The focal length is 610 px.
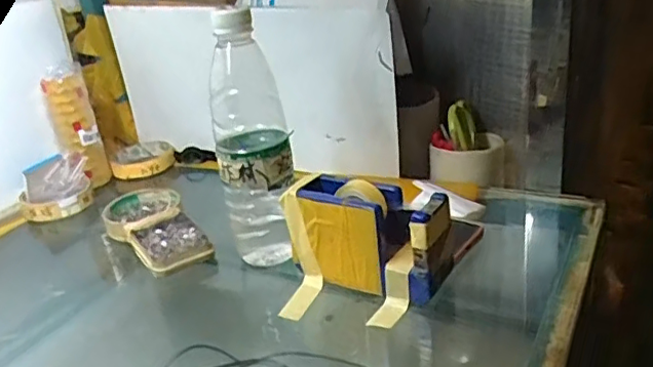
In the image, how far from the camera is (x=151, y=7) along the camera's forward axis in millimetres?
805

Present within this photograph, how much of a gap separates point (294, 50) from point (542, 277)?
1.215 feet

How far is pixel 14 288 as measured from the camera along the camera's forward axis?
76.4cm

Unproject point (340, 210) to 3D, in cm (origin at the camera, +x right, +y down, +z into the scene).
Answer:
(1.1, 2.2, 48.3)

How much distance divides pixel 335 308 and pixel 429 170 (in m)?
0.213

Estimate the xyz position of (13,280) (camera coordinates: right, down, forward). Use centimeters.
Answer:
(-39.4, 12.2, 76.3)

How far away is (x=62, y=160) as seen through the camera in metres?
0.777

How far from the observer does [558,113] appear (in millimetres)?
752

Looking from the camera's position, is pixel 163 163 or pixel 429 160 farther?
pixel 163 163

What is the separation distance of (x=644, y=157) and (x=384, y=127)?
349mm

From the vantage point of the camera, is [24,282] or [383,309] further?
[24,282]

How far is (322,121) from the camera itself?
28.19 inches

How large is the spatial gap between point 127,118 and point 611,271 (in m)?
0.680

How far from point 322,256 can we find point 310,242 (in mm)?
16

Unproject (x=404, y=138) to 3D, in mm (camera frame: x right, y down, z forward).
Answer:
(87, -50, 680)

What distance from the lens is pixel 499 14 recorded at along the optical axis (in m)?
0.669

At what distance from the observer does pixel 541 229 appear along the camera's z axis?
0.630 metres

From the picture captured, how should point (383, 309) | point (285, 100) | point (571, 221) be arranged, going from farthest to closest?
point (285, 100)
point (571, 221)
point (383, 309)

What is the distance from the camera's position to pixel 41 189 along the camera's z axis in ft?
2.404

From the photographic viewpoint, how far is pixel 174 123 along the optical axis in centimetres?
88.6

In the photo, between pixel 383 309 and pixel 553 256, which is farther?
pixel 553 256

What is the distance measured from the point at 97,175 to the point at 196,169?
0.130 metres

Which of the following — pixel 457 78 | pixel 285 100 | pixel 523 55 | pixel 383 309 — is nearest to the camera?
pixel 383 309
